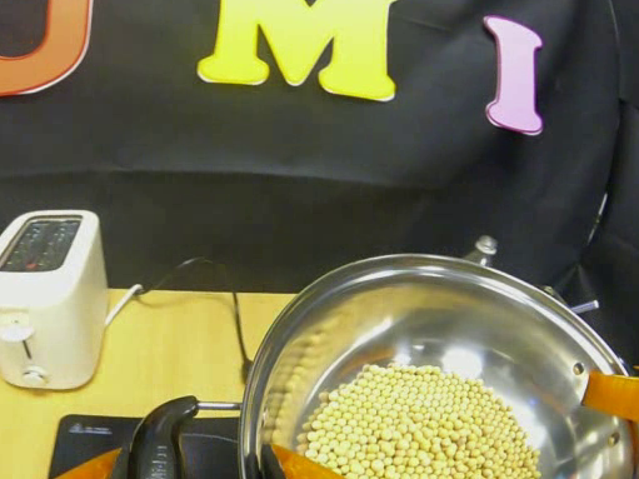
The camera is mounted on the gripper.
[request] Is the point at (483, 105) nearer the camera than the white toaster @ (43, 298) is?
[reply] No.
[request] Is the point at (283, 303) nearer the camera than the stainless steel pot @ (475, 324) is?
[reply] No.
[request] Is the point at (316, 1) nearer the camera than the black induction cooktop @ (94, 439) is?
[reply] No.
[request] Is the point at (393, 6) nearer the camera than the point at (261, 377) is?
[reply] No.
